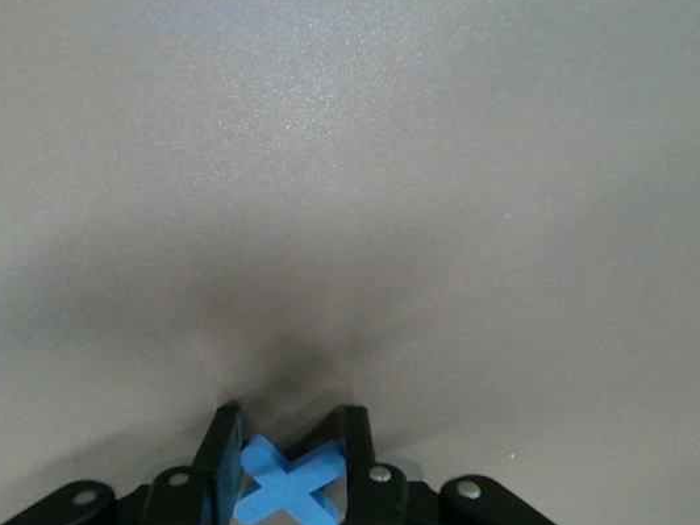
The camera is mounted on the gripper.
the spot at pixel (142, 309) depth from viewpoint: 14.6 cm
the spot at pixel (151, 438) depth estimate: 15.2 cm
Distance (the spot at pixel (592, 9), the spot at pixel (378, 301)): 10.8 cm
the spot at pixel (266, 336) camera range: 15.2 cm
the spot at pixel (378, 301) depth estimate: 15.5 cm
the spot at pixel (669, 361) distance from the spot at pixel (266, 336): 13.1 cm
true distance the spot at pixel (151, 438) to the spot at pixel (142, 309): 4.0 cm
